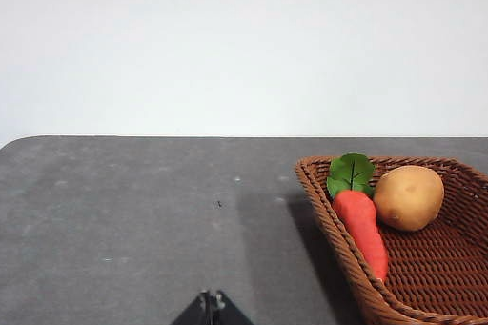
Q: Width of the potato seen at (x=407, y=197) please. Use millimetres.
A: Roughly 66 millimetres
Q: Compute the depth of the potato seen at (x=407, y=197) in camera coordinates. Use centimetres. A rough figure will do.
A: Roughly 41 centimetres
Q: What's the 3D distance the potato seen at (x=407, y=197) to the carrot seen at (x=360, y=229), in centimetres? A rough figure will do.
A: Roughly 7 centimetres
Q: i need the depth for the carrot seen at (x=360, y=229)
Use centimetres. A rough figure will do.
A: Roughly 39 centimetres
